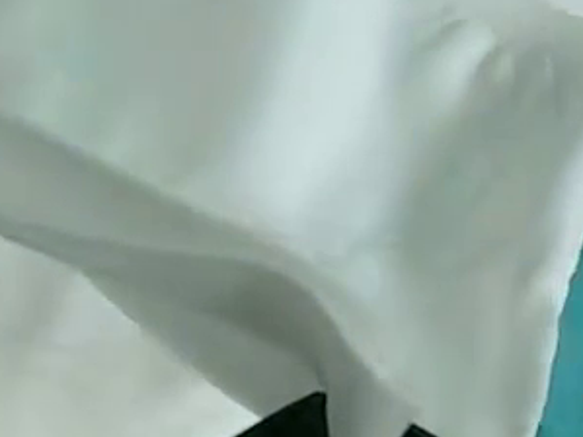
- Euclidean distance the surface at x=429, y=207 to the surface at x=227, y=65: 5.0 cm.
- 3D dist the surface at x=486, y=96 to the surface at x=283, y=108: 4.4 cm.
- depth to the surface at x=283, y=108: 18.2 cm.
